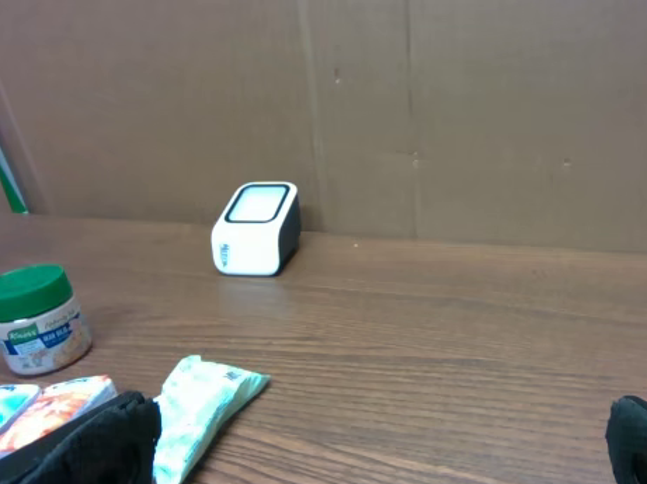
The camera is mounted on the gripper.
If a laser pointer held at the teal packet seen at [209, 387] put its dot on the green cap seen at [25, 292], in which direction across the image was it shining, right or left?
left
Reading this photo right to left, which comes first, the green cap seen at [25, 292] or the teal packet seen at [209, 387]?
the teal packet
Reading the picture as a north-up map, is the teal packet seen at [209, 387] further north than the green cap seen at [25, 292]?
no
